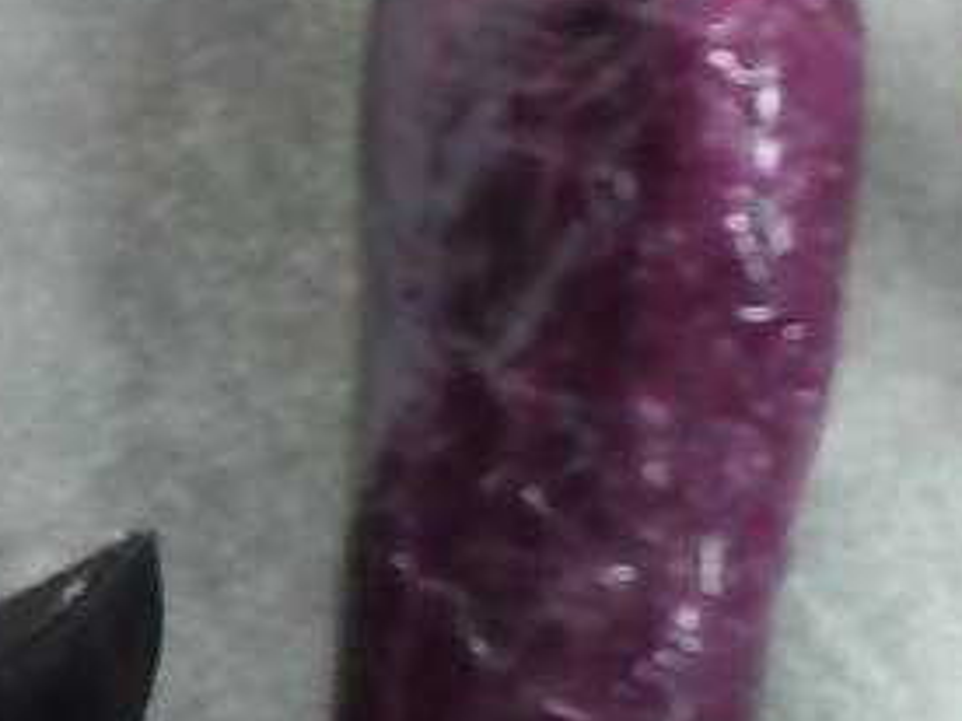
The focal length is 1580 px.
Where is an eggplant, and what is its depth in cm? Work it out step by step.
Location: (589, 470)
Edge pixels: (362, 407), (812, 444)
Apparent size = √((812 − 362)² + (444 − 407)²) = 452 px
True size ≈ 3.7 cm
Distance = focal length × true size / apparent size = 1580 × 3.7 / 452 = 12.9 cm
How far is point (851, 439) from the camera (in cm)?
15.5
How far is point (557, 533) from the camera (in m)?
0.12
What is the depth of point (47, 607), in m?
0.11
